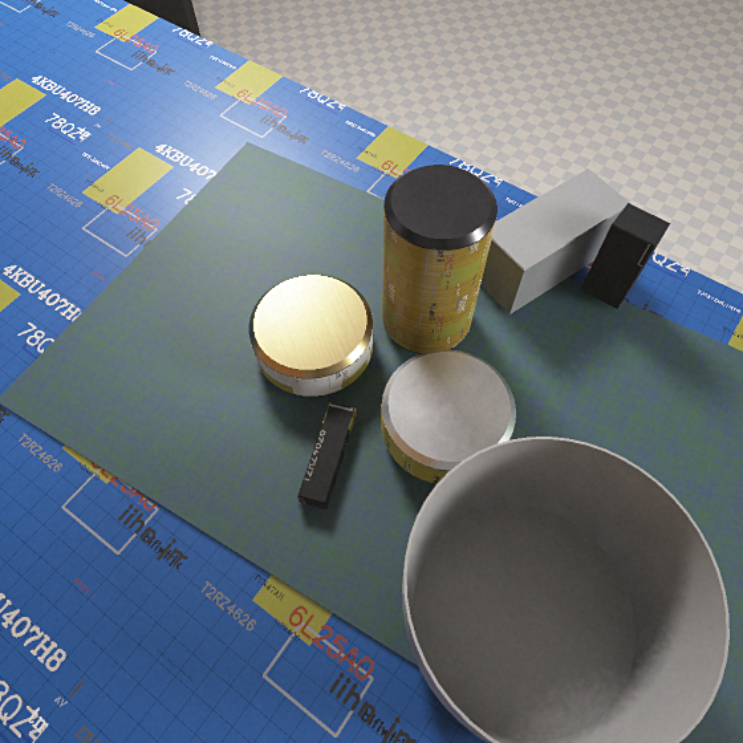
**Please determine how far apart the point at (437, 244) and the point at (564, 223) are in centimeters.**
14

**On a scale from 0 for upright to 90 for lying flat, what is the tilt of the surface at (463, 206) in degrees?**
90

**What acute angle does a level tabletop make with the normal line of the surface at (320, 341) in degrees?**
90

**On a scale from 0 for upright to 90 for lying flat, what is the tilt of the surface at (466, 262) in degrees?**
0

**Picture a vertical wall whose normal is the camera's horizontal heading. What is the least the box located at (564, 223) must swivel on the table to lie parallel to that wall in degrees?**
35

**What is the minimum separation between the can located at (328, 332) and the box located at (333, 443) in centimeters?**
1

